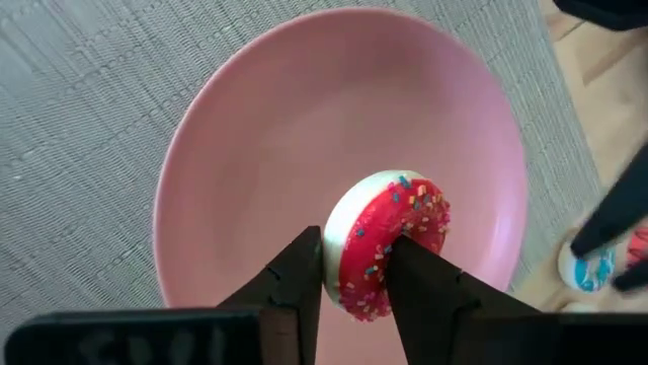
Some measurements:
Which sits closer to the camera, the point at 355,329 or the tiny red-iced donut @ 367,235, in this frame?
tiny red-iced donut @ 367,235
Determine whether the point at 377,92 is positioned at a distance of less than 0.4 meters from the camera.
yes
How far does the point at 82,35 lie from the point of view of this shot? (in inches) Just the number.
5.5
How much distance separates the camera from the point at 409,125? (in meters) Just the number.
0.199
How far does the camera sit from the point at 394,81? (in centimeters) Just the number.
18.9
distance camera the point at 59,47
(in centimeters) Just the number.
13.8
